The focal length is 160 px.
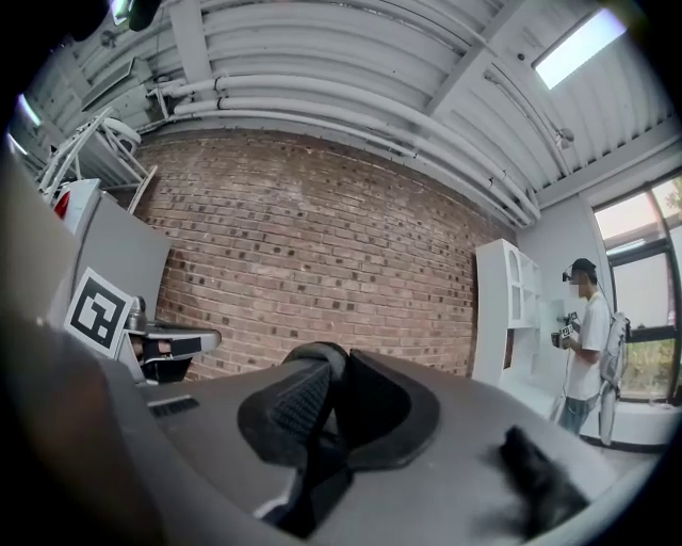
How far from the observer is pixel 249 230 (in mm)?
812

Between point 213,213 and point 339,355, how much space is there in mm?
1106

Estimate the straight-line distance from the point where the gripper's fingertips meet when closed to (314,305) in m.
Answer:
0.747

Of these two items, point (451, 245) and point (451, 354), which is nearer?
point (451, 354)

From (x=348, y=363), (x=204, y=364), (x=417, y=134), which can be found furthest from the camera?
(x=417, y=134)

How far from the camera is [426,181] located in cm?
123.5

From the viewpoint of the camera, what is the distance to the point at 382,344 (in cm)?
87.8

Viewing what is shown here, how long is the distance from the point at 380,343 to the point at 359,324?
17.7 cm

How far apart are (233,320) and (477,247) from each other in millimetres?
1806

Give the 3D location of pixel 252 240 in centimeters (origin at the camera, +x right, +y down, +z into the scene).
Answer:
(-50.9, -18.3, 80.7)

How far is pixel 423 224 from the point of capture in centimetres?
111.4

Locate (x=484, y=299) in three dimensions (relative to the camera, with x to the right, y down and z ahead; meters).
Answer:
(1.075, 0.196, 1.006)

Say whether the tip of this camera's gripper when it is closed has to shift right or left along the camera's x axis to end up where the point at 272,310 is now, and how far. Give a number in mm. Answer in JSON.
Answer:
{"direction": "left", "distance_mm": 363}

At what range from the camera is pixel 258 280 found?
0.781 m

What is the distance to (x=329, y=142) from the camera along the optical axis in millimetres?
1068

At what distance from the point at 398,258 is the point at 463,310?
698 millimetres

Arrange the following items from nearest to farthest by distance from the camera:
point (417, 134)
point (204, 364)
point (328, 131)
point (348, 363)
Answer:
point (348, 363) < point (204, 364) < point (417, 134) < point (328, 131)

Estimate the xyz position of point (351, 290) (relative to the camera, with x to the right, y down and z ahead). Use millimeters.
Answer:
(36, 94, 891)

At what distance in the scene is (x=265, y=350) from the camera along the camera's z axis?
728 mm

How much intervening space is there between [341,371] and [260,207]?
39.67 inches

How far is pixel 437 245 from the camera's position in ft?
3.644

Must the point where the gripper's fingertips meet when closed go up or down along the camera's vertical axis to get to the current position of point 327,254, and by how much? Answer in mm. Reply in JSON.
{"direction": "up", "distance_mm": 162}

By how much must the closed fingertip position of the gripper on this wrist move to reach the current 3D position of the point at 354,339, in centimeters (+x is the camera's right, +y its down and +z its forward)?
(6.0, 30.9, 73.9)

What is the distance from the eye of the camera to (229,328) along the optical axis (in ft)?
2.301

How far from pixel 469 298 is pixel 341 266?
107.8 centimetres

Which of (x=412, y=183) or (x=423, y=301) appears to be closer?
(x=423, y=301)

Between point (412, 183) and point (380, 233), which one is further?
point (412, 183)
